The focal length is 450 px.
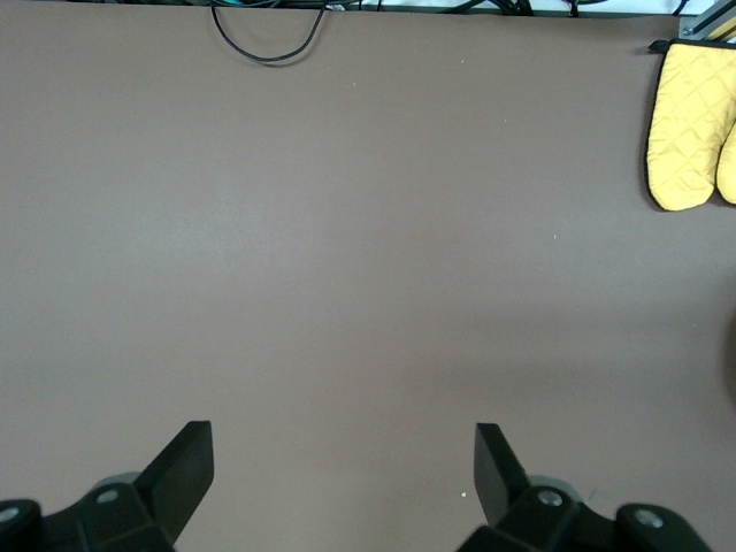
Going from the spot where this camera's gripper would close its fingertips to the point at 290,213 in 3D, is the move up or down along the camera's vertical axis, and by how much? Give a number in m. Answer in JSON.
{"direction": "up", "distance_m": 0.158}

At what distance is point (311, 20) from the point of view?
0.623 meters

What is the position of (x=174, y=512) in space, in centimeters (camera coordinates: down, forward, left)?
(6.4, 12.2, 5.5)

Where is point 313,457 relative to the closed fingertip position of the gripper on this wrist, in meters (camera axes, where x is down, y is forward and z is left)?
(0.191, 0.475, 0.073)

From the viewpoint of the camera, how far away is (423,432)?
63.9 centimetres

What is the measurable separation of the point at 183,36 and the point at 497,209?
506 mm

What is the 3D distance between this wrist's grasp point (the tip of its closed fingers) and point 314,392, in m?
0.487

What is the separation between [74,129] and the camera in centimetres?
62.4

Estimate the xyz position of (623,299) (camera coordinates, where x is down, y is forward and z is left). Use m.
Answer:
(0.027, 0.637, -0.363)

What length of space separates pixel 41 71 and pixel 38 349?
392 millimetres

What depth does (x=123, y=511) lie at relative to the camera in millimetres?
101

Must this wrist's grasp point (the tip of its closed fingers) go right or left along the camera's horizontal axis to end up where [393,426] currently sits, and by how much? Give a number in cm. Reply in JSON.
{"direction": "right", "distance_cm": 4.2}

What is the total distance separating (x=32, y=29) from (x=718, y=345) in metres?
1.072

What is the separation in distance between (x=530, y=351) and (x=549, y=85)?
0.379 meters

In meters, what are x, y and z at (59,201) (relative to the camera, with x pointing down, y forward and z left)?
(-0.112, 0.626, 0.443)

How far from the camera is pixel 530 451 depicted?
0.642 metres

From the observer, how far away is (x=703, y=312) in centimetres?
63.9

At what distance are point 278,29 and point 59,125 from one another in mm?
339

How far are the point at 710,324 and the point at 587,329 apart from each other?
180mm

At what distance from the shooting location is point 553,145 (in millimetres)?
631

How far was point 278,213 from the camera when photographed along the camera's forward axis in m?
0.630

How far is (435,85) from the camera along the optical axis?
62.7cm
